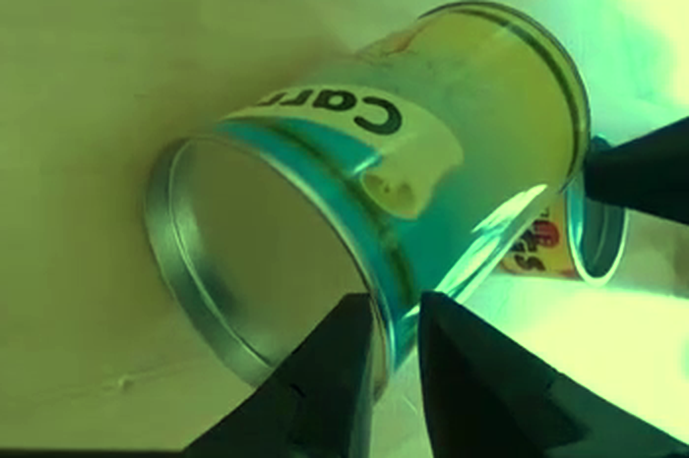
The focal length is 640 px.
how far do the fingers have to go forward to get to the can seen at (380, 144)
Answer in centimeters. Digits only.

2.4

